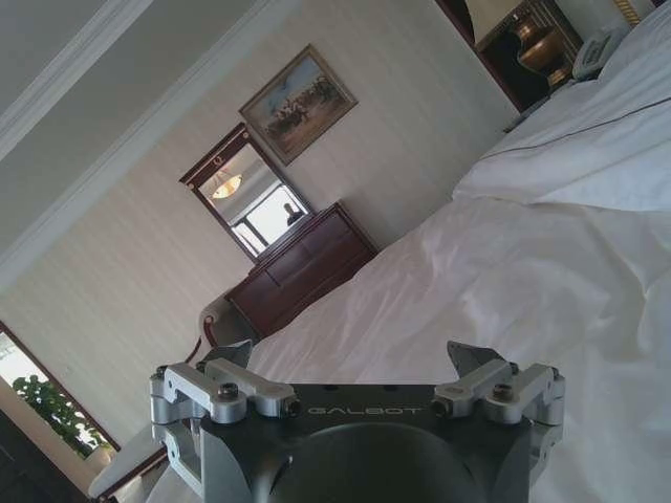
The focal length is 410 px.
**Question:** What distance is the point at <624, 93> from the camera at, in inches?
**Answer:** 27.6 inches.

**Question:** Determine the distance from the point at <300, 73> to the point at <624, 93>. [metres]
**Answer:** 3.016 metres.

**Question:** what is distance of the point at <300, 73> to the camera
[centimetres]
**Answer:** 335.8 centimetres.

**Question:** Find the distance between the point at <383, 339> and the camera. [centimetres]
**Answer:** 77.8 centimetres.

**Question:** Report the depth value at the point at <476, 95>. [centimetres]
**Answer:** 327.8 centimetres.

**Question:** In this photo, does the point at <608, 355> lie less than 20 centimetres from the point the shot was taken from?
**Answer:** No.

